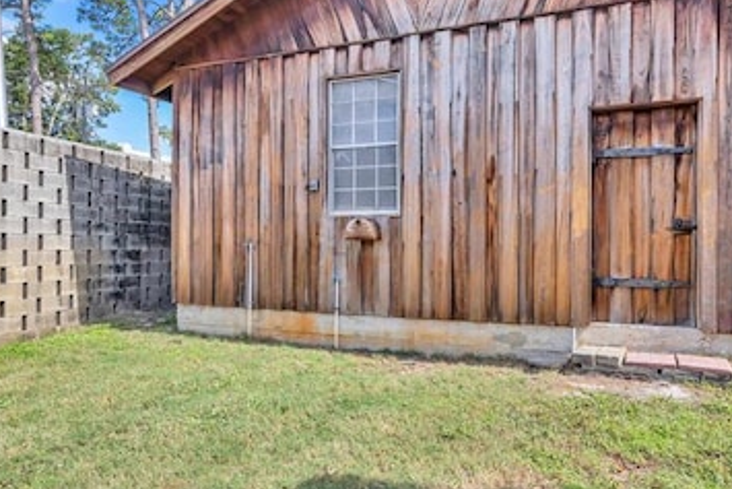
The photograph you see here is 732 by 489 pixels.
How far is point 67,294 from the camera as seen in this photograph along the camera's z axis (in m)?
6.47

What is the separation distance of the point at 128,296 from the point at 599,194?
19.9 ft

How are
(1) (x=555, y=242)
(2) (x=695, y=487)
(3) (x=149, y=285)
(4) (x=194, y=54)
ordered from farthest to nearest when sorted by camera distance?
(3) (x=149, y=285)
(4) (x=194, y=54)
(1) (x=555, y=242)
(2) (x=695, y=487)

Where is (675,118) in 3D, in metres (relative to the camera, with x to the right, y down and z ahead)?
(2.56, -1.03, 4.33)

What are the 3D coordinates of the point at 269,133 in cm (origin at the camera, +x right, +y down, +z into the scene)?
(-101, -118, 586)

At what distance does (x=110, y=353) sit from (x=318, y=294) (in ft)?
6.51

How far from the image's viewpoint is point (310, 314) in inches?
221

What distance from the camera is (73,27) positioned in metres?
20.8

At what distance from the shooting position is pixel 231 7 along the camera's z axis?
19.5 ft

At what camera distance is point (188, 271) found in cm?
631

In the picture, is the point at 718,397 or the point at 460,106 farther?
the point at 460,106

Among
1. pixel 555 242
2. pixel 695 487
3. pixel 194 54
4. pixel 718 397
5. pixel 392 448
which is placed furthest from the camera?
pixel 194 54

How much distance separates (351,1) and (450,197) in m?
2.30

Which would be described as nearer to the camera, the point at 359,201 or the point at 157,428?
the point at 157,428

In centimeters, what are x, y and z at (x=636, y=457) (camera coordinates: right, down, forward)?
(138, 108, 267)

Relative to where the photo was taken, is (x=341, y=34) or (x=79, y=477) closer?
(x=79, y=477)

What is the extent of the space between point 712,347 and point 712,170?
139 centimetres

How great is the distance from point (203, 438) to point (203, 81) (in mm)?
4405

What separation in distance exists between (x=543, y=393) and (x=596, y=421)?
606 mm

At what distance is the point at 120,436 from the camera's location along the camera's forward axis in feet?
10.6

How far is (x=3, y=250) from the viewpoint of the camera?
5632 millimetres

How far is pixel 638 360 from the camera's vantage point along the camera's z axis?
159 inches

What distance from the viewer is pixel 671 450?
2.70m
